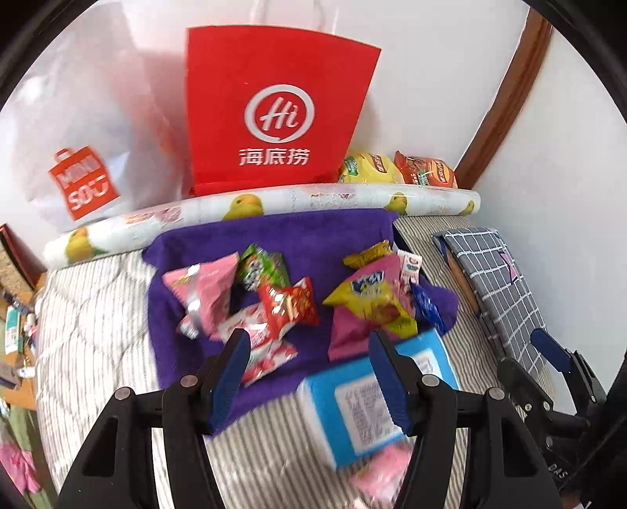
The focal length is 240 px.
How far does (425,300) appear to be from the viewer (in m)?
0.253

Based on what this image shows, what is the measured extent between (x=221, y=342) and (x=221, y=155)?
0.232 metres

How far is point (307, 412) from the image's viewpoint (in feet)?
0.656

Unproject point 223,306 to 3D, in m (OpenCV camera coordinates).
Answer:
(-0.083, 0.034, 0.221)

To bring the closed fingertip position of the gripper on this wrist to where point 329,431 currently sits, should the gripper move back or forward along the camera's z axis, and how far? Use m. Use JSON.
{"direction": "forward", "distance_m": 0.033}

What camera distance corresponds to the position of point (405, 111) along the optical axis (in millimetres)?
397

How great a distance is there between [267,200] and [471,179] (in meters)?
0.633

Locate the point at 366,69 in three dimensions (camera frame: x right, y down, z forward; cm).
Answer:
(7.2, -25.2, 21.5)

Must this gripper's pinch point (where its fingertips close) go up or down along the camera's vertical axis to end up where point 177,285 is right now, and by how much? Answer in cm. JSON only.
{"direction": "up", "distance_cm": 2.2}

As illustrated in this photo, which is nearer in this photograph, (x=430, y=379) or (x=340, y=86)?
(x=430, y=379)

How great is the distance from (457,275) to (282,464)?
0.390 metres

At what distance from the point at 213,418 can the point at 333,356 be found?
199 millimetres

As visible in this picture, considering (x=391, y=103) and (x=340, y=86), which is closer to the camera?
(x=340, y=86)

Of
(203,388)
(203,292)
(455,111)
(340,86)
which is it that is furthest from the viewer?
(455,111)

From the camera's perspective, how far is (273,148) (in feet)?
0.950

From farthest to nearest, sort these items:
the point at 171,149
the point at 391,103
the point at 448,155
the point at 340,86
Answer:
the point at 448,155, the point at 391,103, the point at 171,149, the point at 340,86

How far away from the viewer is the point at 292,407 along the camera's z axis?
0.724ft

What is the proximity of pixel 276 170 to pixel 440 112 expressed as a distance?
1.393ft

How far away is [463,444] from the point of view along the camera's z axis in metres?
0.211

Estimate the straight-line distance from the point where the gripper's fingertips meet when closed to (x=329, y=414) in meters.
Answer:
0.093

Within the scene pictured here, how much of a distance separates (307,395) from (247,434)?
84mm

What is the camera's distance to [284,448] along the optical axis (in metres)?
0.194

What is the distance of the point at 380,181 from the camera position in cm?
41.9

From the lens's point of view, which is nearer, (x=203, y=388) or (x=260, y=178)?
(x=203, y=388)

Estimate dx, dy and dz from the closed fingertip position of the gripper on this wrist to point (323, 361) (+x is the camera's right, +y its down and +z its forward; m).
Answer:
(0.016, 0.062, 0.119)

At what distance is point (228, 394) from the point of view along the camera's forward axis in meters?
0.080

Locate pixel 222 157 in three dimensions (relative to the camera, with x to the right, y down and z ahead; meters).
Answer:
(-0.114, -0.151, 0.279)
